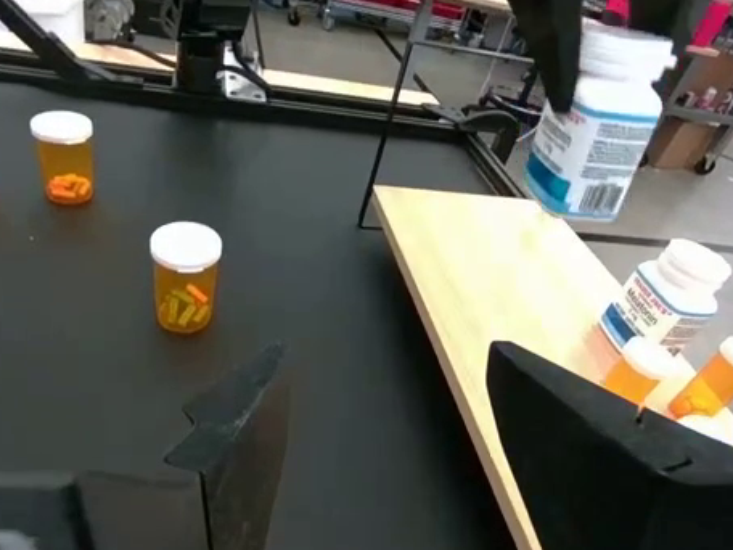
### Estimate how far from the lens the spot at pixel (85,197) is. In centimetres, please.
Depth: 43.6 cm.

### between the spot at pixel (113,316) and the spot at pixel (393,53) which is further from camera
Looks like the spot at pixel (393,53).

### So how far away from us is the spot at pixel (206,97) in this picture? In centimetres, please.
61.4 cm.

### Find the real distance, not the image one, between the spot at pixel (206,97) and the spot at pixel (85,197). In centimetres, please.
23.6 cm or so.

